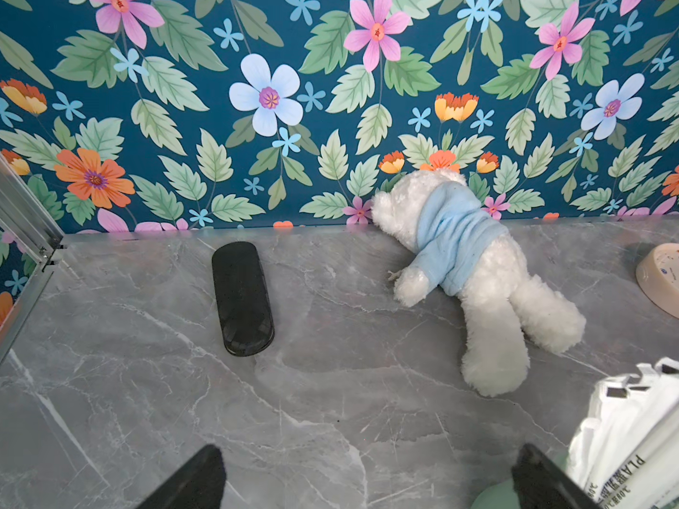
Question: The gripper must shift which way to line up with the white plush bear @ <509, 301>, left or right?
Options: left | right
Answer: right

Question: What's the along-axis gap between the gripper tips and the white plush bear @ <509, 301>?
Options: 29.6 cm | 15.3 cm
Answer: 29.6 cm

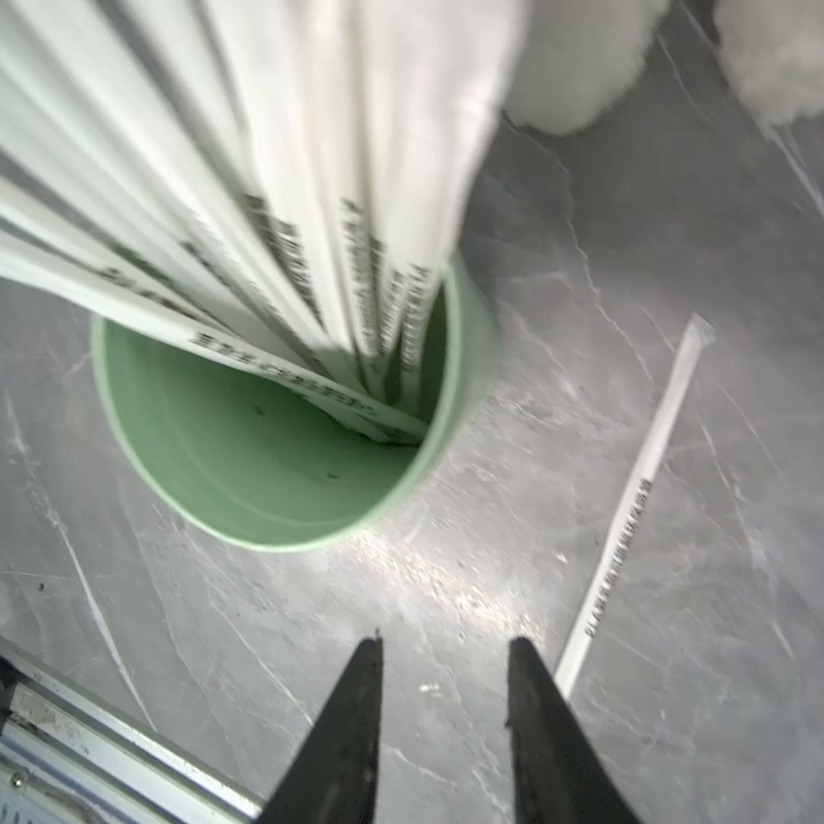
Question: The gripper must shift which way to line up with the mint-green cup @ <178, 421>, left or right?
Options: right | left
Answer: left

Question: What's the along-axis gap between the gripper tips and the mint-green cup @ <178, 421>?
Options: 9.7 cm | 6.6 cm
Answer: 6.6 cm

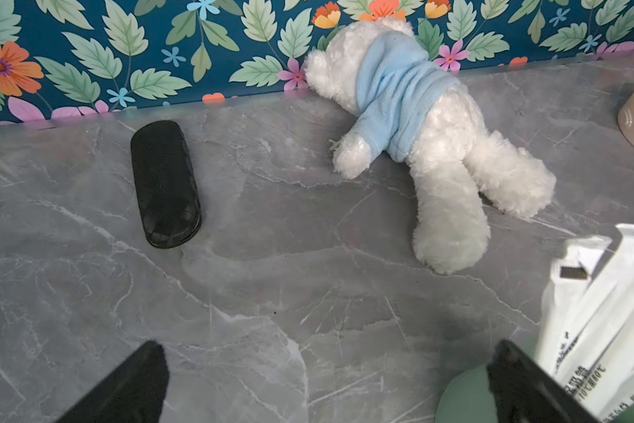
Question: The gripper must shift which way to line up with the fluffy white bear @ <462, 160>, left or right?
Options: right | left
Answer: right

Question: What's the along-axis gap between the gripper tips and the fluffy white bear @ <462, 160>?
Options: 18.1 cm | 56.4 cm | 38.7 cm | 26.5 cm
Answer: 26.5 cm

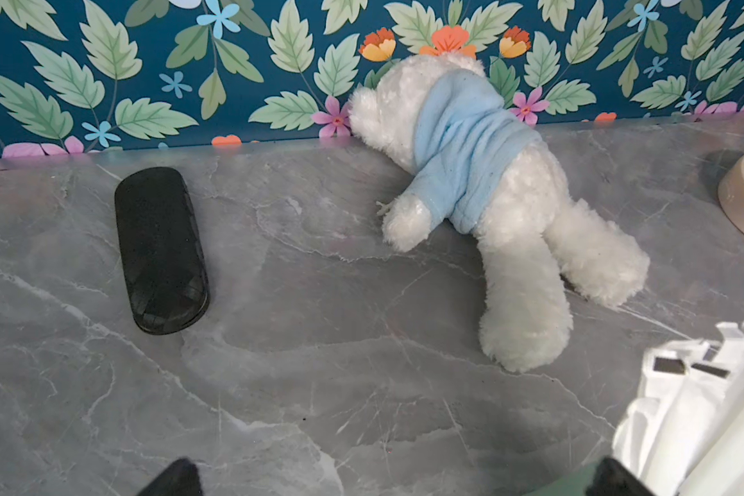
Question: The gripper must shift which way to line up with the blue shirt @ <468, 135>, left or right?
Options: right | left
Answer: right

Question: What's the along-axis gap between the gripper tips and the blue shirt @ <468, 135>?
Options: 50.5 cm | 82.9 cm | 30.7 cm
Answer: 30.7 cm

